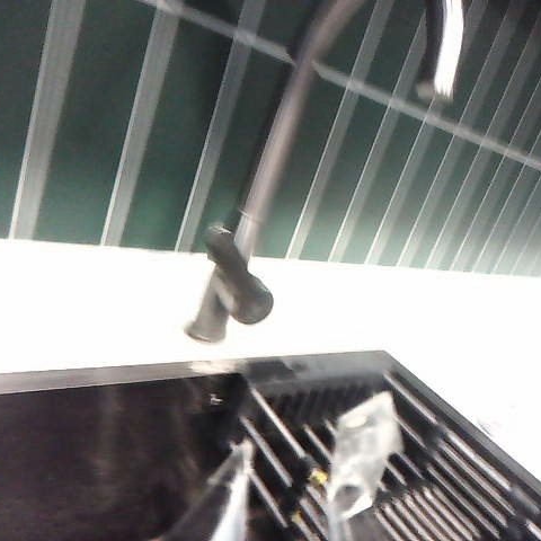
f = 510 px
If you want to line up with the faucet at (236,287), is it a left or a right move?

Left

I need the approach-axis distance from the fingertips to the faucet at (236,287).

12.5 inches

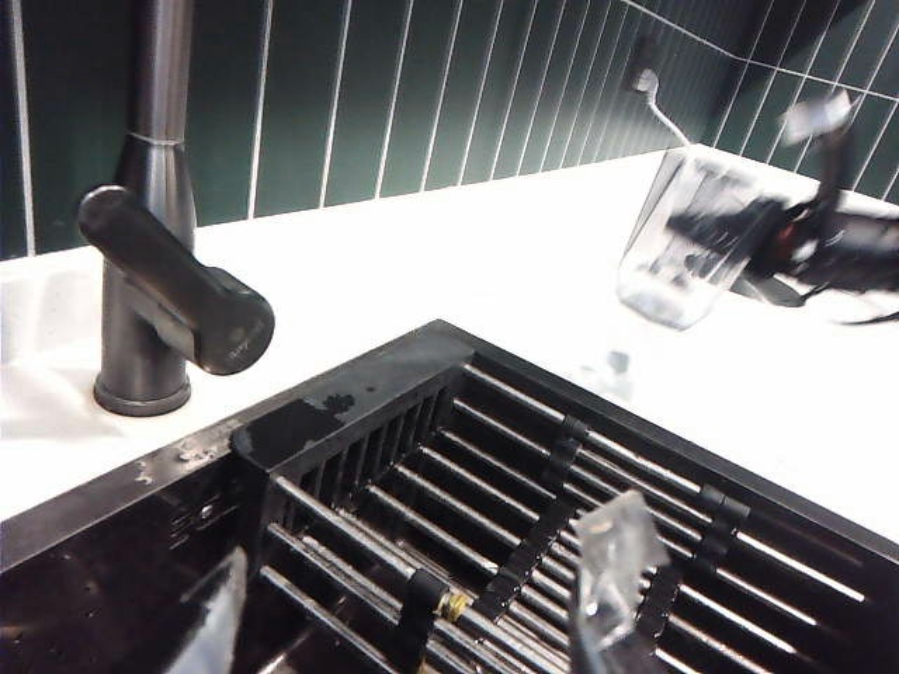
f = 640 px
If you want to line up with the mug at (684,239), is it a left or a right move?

Right

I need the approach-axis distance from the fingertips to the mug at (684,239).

12.4 inches

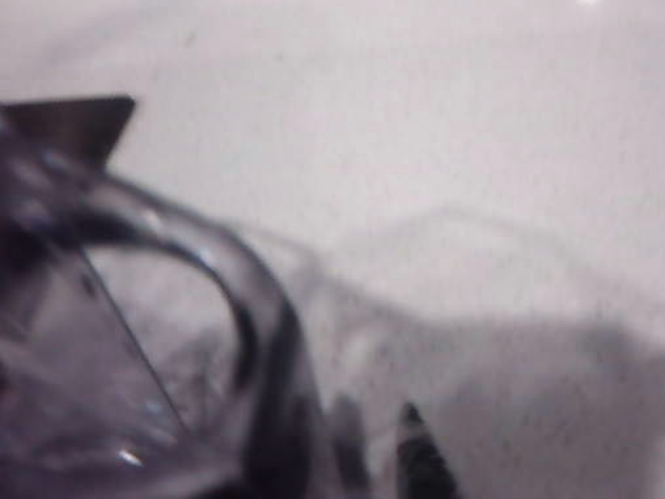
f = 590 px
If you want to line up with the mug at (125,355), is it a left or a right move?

Left

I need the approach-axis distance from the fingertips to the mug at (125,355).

1.8 inches

